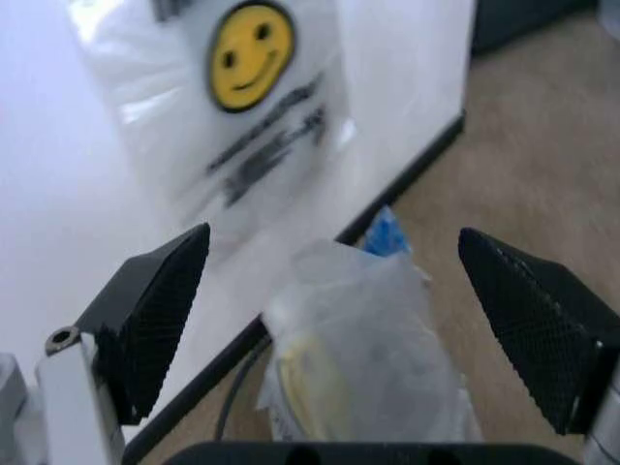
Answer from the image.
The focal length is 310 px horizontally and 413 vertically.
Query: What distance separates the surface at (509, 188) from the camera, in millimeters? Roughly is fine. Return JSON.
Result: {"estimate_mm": 715}
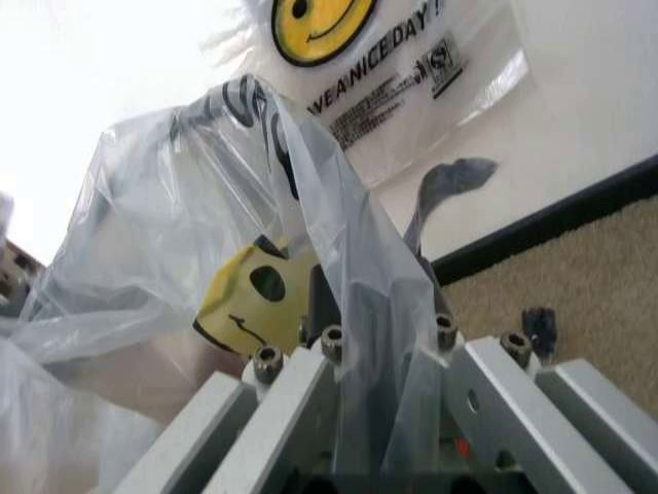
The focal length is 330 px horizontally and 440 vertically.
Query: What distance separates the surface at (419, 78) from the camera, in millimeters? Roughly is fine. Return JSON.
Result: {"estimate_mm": 383}
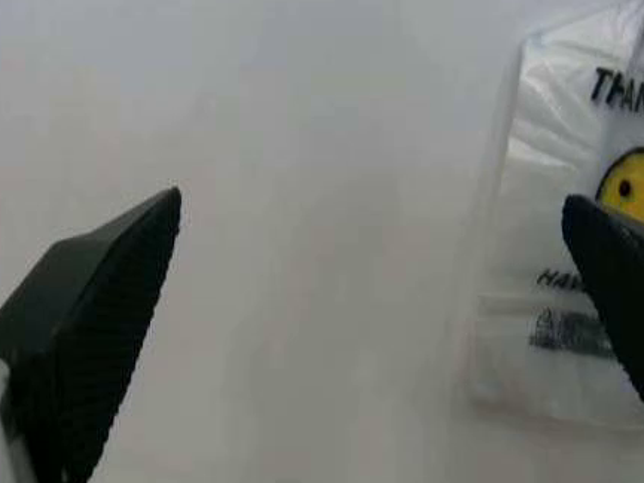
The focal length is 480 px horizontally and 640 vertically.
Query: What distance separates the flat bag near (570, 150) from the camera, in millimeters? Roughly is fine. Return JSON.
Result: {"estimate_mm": 454}
